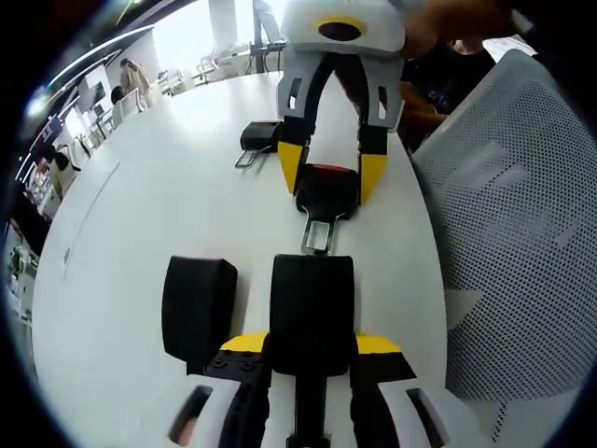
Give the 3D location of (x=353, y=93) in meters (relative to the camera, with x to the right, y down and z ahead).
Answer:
(0.040, -0.126, 0.137)

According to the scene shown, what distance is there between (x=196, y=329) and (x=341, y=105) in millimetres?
354

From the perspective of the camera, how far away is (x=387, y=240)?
0.494 feet

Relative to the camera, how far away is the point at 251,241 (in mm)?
150

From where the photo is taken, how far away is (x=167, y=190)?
0.597 ft

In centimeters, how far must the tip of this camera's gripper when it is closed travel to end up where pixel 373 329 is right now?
4.1

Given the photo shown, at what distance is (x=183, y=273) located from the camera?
0.354 feet

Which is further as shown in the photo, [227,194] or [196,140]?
[196,140]

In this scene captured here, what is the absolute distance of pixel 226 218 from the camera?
0.527 feet

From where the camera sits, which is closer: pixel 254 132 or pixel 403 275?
pixel 403 275

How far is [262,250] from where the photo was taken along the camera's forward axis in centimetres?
14.6

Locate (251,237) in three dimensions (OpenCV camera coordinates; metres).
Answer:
(-0.044, 0.000, 0.151)

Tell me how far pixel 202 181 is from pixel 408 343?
0.238 metres

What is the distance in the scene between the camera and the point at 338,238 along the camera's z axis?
0.496ft

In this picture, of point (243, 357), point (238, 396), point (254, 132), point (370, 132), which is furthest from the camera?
point (254, 132)

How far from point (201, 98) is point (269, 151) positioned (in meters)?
0.378

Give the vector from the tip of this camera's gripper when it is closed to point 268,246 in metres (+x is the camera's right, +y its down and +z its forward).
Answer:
(-0.033, -0.051, 0.032)

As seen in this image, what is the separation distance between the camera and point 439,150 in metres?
0.172

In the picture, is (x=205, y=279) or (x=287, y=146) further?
(x=287, y=146)

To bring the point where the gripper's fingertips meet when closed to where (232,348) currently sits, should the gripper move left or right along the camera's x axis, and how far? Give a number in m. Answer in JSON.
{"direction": "left", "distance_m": 0.040}

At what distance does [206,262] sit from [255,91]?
401 mm

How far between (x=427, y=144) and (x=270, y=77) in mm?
462

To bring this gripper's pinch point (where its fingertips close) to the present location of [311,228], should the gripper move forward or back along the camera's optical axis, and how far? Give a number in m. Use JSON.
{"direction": "forward", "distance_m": 0.035}

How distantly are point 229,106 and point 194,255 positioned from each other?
306 mm

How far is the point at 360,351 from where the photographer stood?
0.080m

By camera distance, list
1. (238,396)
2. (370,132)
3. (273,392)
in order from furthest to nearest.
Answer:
(370,132) > (273,392) > (238,396)

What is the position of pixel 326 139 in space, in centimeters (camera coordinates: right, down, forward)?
(2.2, -11.8, 21.8)
